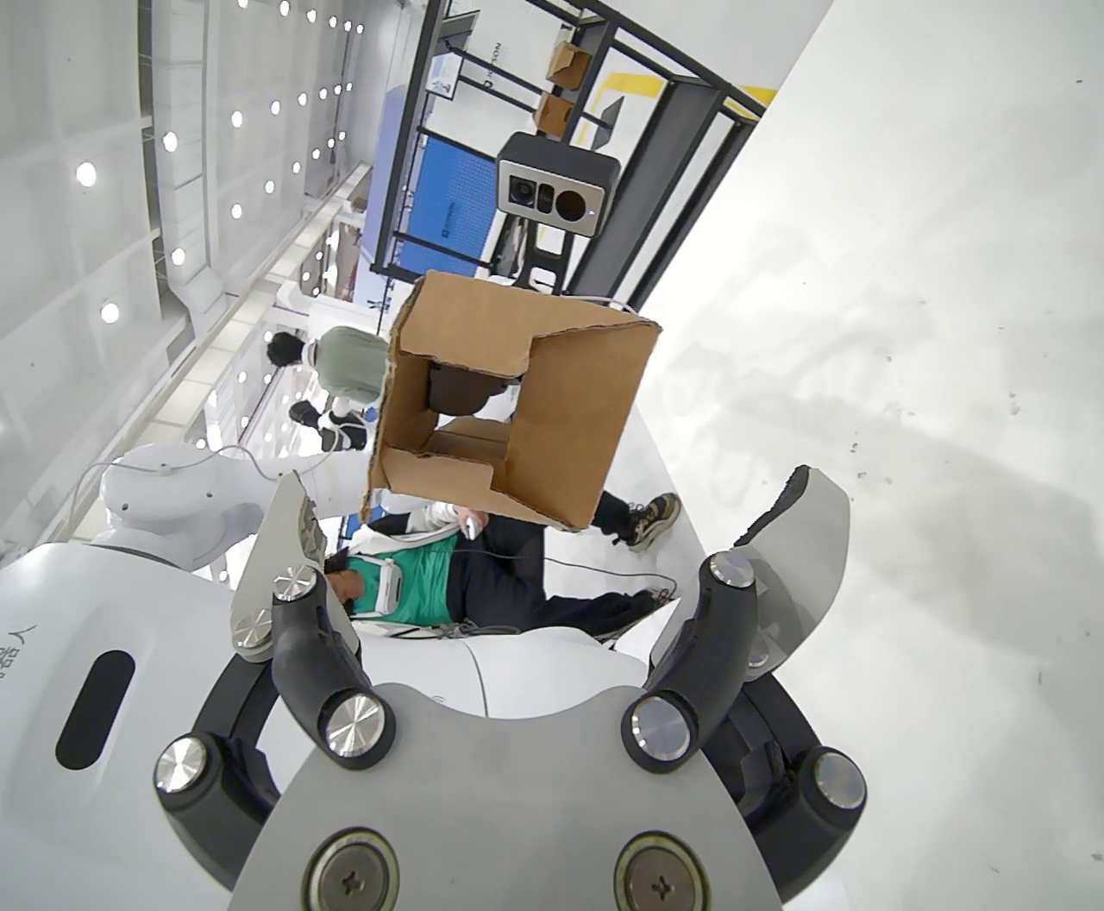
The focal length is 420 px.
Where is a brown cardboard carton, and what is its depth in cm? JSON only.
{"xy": [576, 355], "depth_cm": 14.0}
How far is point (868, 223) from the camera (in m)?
0.299
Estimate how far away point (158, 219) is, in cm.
356.6
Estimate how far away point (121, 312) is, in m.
3.409
